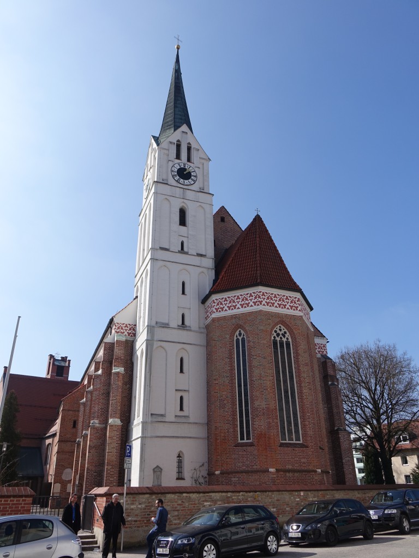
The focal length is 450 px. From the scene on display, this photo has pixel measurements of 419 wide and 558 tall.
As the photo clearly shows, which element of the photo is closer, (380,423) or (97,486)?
(97,486)

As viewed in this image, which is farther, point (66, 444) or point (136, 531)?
point (66, 444)

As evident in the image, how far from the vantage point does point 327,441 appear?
2445cm

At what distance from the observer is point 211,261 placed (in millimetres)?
27906

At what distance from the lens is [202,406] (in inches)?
923

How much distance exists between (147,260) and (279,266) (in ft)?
25.9

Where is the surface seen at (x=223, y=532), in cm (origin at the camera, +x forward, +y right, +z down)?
(1088, 35, 614)

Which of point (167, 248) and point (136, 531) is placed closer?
point (136, 531)

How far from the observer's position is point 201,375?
24.3 metres

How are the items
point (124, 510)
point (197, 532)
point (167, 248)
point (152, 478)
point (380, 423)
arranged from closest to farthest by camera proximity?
point (197, 532), point (124, 510), point (152, 478), point (167, 248), point (380, 423)

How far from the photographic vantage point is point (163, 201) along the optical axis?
2880cm

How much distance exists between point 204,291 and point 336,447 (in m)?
11.3

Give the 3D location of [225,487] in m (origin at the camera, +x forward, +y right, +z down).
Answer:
(15.63, 0.54, 7.26)

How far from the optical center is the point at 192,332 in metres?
25.1

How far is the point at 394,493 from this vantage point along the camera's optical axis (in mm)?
16062

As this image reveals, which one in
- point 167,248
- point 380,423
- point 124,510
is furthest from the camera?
point 380,423

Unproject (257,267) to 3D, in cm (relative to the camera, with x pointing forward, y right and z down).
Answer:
(2417, 260, -60)

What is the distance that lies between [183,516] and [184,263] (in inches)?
601

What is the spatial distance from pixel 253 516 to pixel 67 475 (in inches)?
1168

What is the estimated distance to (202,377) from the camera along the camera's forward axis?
79.5 ft

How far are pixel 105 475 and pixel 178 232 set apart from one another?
46.9 feet

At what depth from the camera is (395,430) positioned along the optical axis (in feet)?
108

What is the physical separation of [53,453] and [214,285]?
25.4 m
